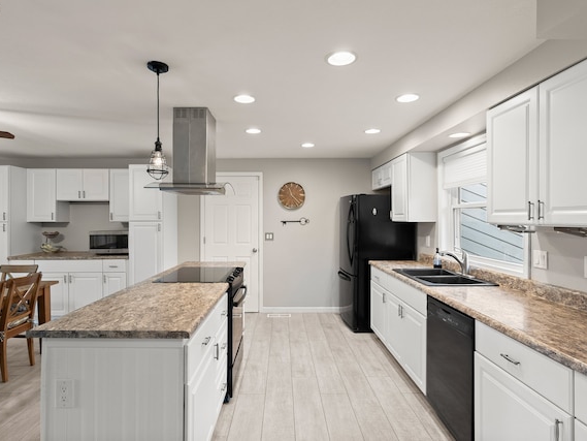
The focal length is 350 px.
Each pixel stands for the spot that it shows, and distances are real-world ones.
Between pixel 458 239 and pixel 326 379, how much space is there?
6.30ft

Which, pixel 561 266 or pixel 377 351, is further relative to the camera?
pixel 377 351

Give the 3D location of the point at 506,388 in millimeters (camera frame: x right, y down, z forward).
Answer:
(978, 775, 1640)

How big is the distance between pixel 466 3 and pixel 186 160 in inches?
84.0

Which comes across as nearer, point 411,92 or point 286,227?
point 411,92

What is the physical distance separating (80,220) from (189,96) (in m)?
3.71

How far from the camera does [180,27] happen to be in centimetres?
168

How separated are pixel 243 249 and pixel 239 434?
320 cm

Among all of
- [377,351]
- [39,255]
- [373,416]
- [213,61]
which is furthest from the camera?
[39,255]

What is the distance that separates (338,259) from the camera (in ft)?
17.4

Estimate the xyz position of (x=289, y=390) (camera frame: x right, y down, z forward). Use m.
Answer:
(-0.04, 1.38, 2.83)

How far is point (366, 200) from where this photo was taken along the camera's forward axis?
14.2 feet

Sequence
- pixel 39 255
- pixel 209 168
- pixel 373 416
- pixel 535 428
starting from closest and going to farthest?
pixel 535 428 < pixel 373 416 < pixel 209 168 < pixel 39 255

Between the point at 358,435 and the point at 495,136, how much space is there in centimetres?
207

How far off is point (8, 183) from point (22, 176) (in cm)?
25

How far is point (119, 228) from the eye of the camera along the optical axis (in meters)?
5.23

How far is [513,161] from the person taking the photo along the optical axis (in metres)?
2.02

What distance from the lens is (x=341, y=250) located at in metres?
4.90

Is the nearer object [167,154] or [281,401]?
[281,401]

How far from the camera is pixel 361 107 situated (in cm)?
294

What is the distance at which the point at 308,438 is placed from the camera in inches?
87.3

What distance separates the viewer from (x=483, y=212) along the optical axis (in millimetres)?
3199

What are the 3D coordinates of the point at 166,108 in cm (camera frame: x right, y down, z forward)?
(-108, -94, 292)
